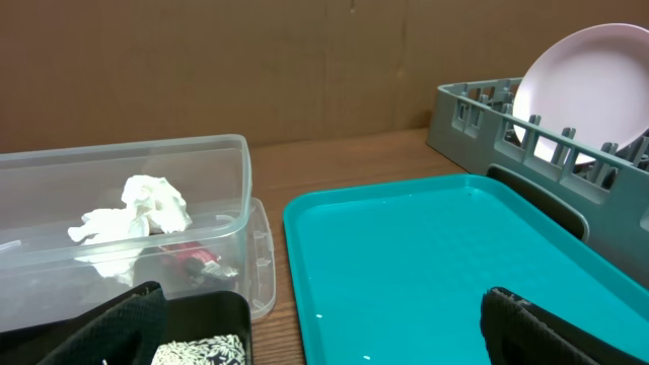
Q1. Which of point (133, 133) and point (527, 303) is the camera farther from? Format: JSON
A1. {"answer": "point (133, 133)"}

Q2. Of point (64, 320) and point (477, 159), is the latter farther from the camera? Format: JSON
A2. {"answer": true}

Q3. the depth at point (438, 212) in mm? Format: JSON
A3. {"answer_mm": 416}

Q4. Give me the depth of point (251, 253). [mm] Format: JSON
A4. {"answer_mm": 350}

